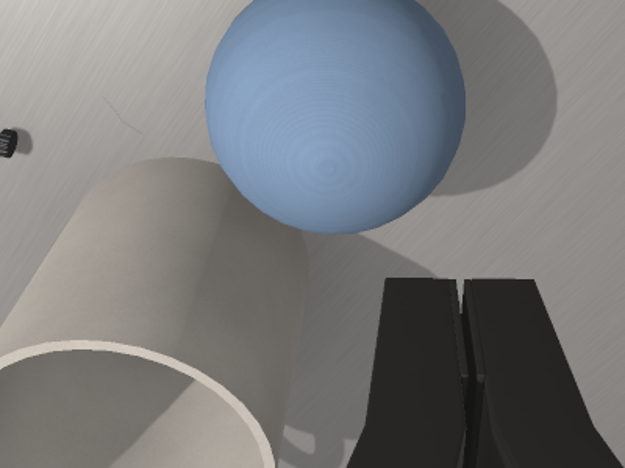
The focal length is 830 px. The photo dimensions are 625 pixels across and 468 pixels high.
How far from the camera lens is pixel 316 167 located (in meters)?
0.204

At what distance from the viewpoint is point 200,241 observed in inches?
9.98

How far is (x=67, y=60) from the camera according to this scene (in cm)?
27.5

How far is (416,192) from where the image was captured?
21.9 centimetres

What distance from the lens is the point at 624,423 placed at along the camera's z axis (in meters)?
0.342

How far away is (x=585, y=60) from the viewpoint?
0.844ft

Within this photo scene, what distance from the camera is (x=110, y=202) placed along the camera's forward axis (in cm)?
27.3
